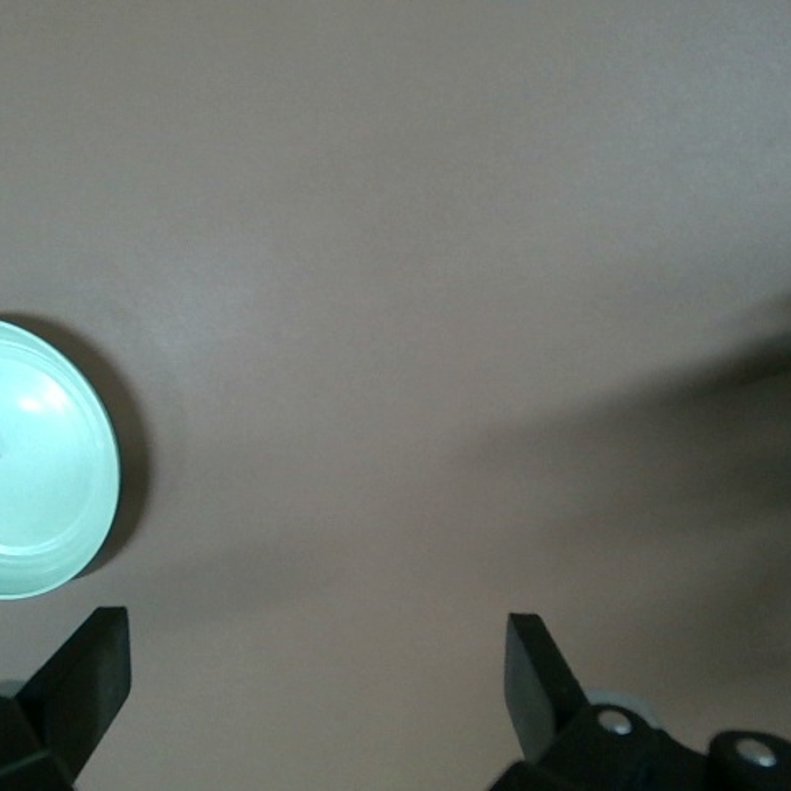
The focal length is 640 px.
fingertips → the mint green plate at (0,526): 39.0 cm
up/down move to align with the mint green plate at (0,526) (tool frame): 5.4 cm down
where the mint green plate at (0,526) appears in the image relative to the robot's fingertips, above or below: above
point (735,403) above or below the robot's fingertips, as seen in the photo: above
